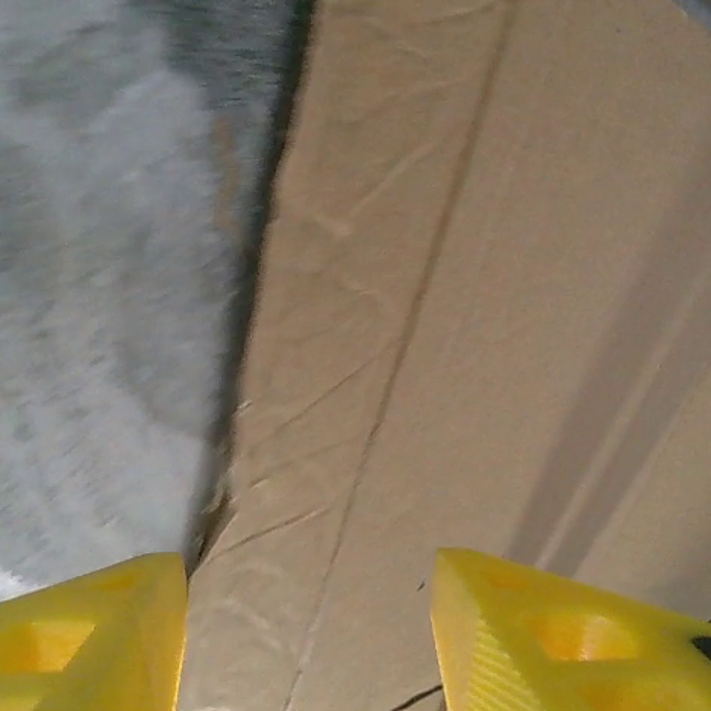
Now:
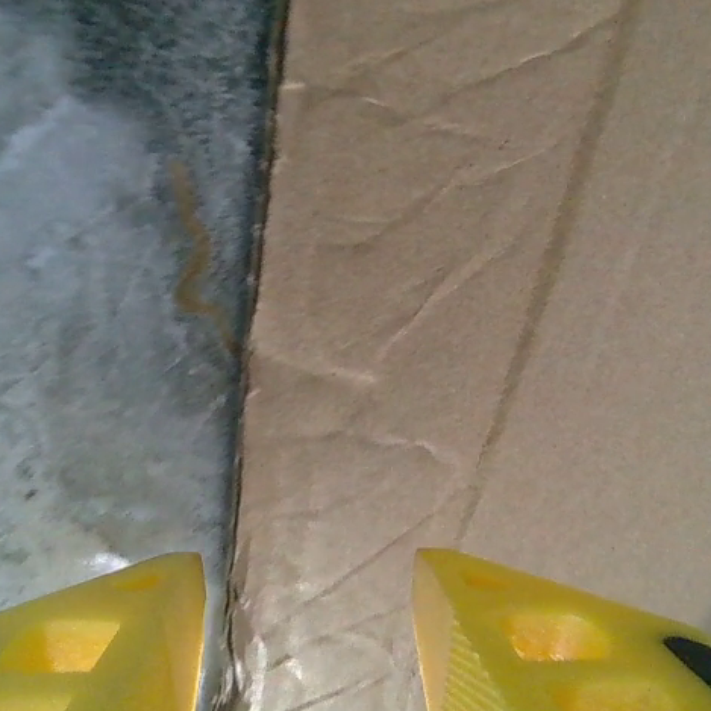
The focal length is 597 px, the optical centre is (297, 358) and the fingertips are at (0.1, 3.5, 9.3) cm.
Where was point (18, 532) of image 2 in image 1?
[86, 391]
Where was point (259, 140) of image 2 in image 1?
[277, 105]
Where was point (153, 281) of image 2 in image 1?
[199, 200]
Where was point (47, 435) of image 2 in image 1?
[116, 312]
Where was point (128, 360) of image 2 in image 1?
[176, 257]
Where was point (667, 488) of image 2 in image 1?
[526, 364]
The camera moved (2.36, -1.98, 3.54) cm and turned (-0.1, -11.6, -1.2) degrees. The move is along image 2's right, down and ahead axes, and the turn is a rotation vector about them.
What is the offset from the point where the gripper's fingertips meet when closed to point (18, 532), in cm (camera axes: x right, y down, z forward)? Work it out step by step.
Match in image 1: (86, 391)
Lens distortion: small
Without the rotation = (86, 391) rotated by (0.1, 11.6, 1.2) degrees = (214, 385)
Disparity in x = 214 − 18 = 196 px
Pixels from centre = 214 − 297 = -83 px
Depth = (focal length × move right − pixels from centre × move ahead) ÷ disparity = (597 × 2.36 − (-83) × 3.54) ÷ 196 = (1408.92 − (-293.82)) ÷ 196 = 1702.74 ÷ 196 = 8.7 cm
Right of the camera = (x − centre x) × depth ÷ focal length = (18 − 297) × 8.7 ÷ 597 = -4.1 cm
Down from the camera = (y − centre y) × depth ÷ focal length = (532 − 358) × 8.7 ÷ 597 = 2.5 cm
Offset = (right, down, depth) − fingertips = (-4.1, 2.5, 8.7) − (0.1, 3.5, 9.3) = (-4.2, -1.0, -0.6) cm
Is that point where the fingertips would close? maybe
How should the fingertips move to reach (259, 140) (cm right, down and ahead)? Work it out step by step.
Match in image 1: (277, 105)
Lens distortion: small
Without the rotation = (277, 105) rotated by (0.1, 11.6, 1.2) degrees = (404, 101)
Disparity in x = 404 − 259 = 145 px
Pixels from centre = 404 − 297 = 107 px
Depth = (focal length × move right − pixels from centre × move ahead) ÷ disparity = (597 × 2.36 − 107 × 3.54) ÷ 145 = (1408.92 − 378.78) ÷ 145 = 1030.14 ÷ 145 = 7.1 cm
Right of the camera = (x − centre x) × depth ÷ focal length = (259 − 297) × 7.1 ÷ 597 = -0.5 cm
Down from the camera = (y − centre y) × depth ÷ focal length = (140 − 358) × 7.1 ÷ 597 = -2.6 cm
Offset = (right, down, depth) − fingertips = (-0.5, -2.6, 7.1) − (0.1, 3.5, 9.3) = (-0.6, -6.1, -2.2) cm
Is that point where the fingertips would close? no
